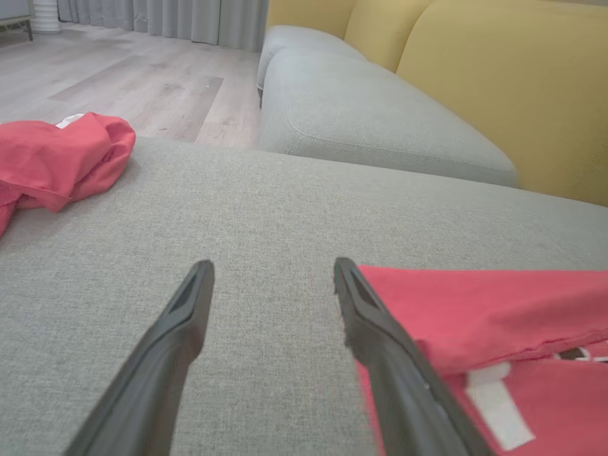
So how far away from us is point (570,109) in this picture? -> I'd say 0.692 m.
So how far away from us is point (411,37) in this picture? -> I'd say 1.461 m.
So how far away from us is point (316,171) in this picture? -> I'd say 0.389 m.
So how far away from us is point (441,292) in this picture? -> I'd say 0.238 m.
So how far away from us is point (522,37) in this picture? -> I'd say 0.854 m.
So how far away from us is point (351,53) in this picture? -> I'd say 1.744 m.
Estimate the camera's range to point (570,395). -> 0.193 m.
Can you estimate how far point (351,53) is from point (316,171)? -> roughly 1.634 m
